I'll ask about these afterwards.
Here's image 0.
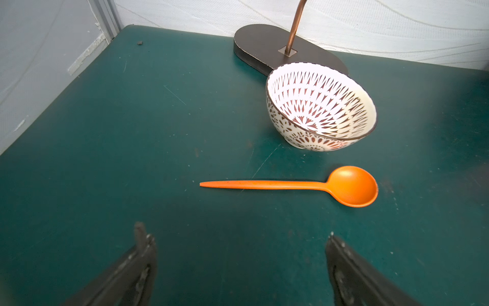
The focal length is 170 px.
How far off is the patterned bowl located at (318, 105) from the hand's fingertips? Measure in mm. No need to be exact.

183

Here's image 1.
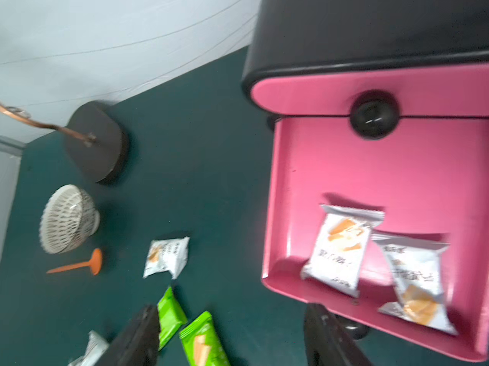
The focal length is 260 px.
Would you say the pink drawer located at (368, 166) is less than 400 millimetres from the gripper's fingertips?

yes

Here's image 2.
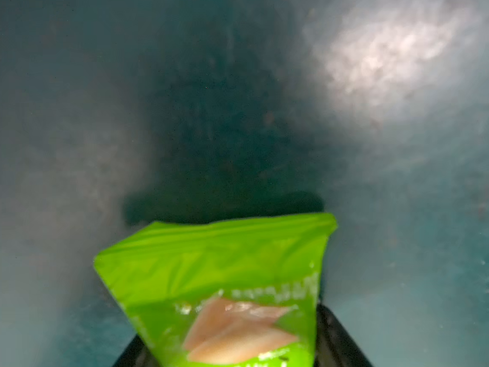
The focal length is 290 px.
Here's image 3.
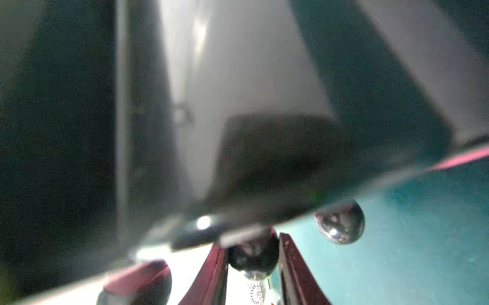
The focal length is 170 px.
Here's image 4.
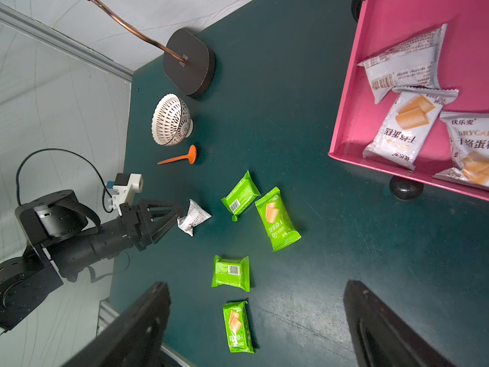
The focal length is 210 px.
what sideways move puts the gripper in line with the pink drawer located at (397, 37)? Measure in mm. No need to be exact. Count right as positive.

156

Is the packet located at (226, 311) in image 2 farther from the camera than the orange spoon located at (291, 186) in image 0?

no

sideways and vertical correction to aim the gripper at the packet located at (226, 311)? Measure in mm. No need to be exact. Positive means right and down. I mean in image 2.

-4, -31

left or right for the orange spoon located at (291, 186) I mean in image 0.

right

